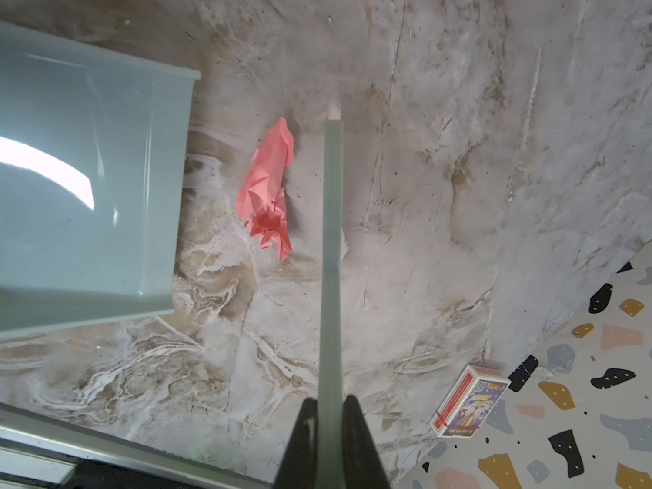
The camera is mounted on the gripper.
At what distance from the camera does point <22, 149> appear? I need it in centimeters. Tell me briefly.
The range from the camera to point <22, 149> is 13.1 centimeters.
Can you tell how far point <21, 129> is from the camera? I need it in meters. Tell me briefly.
Point <21, 129> lies at roughly 0.129 meters from the camera.
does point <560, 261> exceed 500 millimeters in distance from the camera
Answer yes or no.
No.
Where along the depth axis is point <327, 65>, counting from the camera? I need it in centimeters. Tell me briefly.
Along the camera's viewing axis, point <327, 65> is 17.6 centimeters out.
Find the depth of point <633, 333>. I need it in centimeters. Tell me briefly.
Point <633, 333> has a depth from the camera of 36.8 centimeters.
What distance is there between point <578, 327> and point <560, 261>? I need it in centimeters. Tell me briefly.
Point <578, 327> and point <560, 261> sit about 17.0 centimeters from each other.
